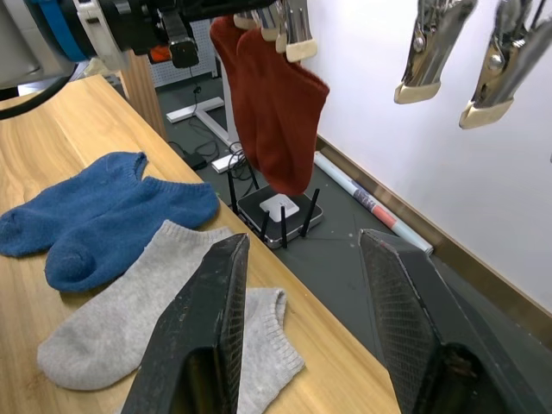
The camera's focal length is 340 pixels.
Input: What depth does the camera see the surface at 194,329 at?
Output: 62 mm
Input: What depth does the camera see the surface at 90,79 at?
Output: 558 mm
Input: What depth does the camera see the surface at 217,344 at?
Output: 59 mm
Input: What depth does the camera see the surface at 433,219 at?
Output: 1082 mm
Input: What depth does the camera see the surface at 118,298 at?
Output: 289 mm
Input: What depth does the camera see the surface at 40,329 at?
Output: 272 mm
